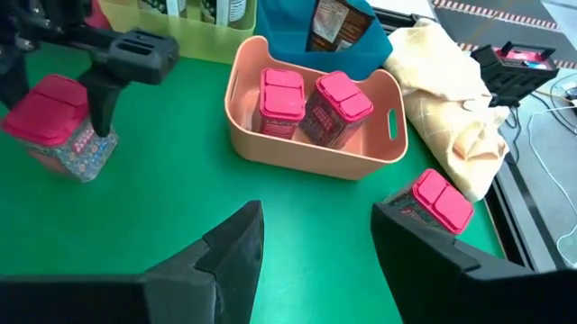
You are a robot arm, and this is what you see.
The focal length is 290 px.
From which side should air be blown at the yellow cloth at <435, 71> to move it away from the photo's middle, left or right?
Answer:
left
Would the test x > width / 2 evaluate to true for the red-lidded box at <429, 202>?
Answer:
yes
